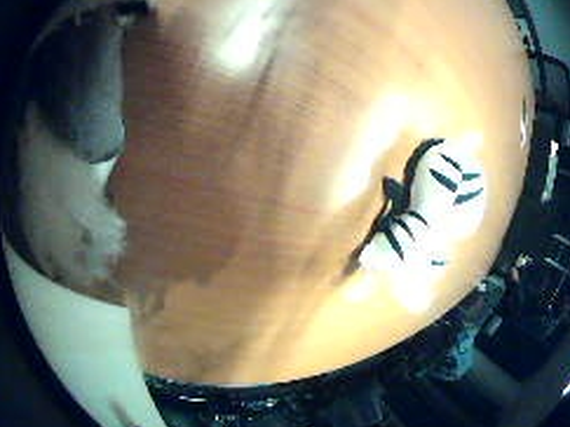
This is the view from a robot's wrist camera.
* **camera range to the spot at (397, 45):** 5.9 centimetres
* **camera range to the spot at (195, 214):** 7.9 centimetres
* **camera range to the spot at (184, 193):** 7.4 centimetres
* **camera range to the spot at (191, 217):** 7.9 centimetres
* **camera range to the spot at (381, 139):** 8.4 centimetres
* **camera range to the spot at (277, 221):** 9.1 centimetres
